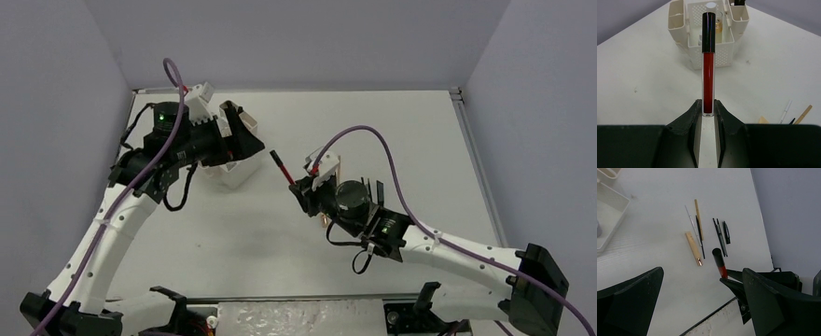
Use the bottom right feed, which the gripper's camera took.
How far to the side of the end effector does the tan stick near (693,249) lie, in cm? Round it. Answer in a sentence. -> For the fingers to line up with the tan stick near (693,249), the hand should shift 5 centimetres left.
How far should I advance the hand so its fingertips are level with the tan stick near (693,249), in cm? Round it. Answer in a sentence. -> Looking down the gripper's axis, the fingertips are behind the tan stick near (693,249) by 23 centimetres.
